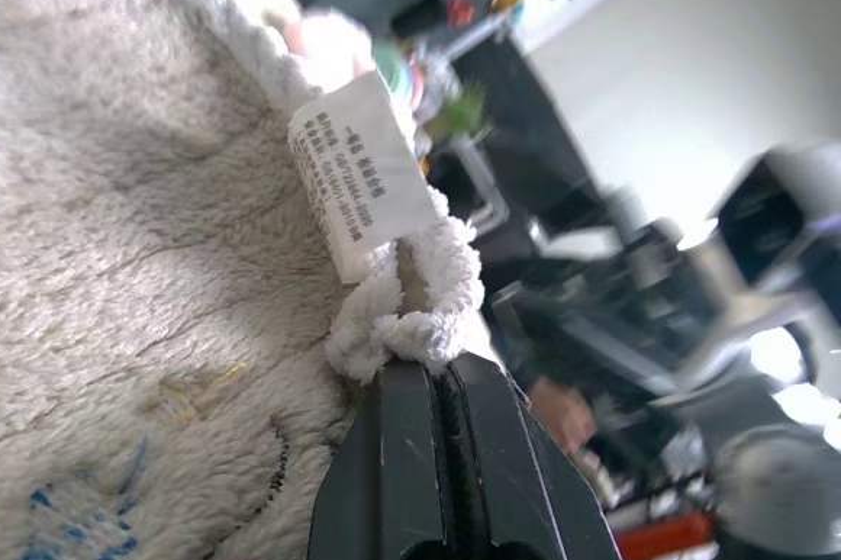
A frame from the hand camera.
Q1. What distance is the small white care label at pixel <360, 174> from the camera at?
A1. Around 10.2 cm.

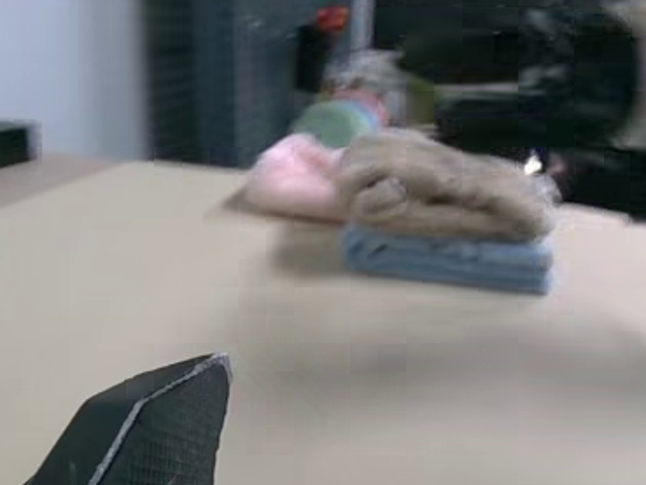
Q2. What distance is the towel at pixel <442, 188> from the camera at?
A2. Around 47.2 cm.

